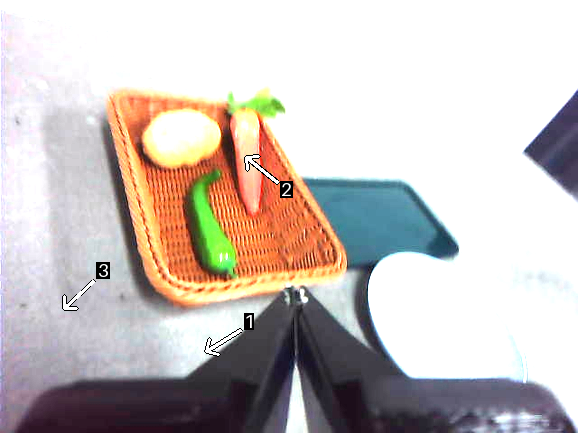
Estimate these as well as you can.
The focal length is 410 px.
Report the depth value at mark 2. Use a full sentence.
In camera coordinates, mark 2 has a depth of 493 mm.
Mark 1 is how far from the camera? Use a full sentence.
The photo places mark 1 at a depth of 361 mm.
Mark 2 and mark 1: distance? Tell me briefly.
Straight-line distance, mark 2 to mark 1: 232 mm.
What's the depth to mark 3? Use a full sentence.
Along the camera's viewing axis, mark 3 is 339 mm out.
